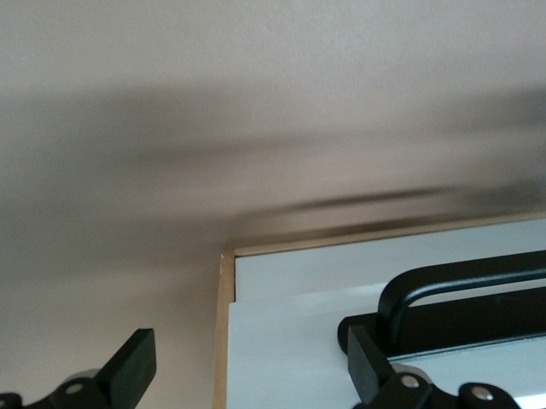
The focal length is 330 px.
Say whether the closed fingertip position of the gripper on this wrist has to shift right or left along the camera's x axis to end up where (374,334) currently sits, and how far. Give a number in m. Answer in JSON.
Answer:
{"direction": "right", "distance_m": 0.066}

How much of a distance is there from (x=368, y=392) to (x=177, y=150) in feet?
0.688

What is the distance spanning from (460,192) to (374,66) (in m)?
0.148

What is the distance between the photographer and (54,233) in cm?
27.4

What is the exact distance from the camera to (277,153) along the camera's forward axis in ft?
0.883

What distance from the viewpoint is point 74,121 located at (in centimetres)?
23.8

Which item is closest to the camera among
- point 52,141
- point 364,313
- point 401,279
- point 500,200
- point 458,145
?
point 401,279

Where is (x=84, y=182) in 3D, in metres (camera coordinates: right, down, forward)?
(-0.150, -0.020, 0.259)

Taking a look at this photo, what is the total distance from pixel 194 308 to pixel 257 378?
158 mm

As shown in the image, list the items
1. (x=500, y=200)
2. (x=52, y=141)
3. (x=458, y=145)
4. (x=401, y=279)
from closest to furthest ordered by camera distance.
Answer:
(x=401, y=279) < (x=52, y=141) < (x=458, y=145) < (x=500, y=200)

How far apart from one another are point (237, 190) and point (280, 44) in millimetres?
116

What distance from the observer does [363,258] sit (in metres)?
0.287

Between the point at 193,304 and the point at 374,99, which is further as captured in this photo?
the point at 193,304

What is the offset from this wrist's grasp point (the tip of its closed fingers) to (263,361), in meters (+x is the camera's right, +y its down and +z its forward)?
(0.003, 0.028, 0.030)

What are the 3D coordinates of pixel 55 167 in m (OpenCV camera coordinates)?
(-0.168, -0.031, 0.250)

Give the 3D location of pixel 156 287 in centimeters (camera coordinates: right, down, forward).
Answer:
(-11.2, 7.5, 31.1)

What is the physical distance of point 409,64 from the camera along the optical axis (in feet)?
0.823

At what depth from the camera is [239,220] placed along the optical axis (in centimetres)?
29.1

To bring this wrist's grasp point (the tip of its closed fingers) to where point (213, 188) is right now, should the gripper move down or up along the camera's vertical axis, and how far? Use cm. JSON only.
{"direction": "up", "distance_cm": 7.8}

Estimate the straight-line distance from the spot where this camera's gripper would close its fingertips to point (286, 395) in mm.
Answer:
43

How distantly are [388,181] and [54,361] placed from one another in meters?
0.375

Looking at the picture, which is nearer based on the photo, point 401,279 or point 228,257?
point 401,279

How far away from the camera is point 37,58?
0.713 feet

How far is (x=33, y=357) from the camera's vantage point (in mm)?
328

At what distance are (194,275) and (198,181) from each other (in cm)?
9.5

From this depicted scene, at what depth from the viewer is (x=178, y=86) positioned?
237 millimetres
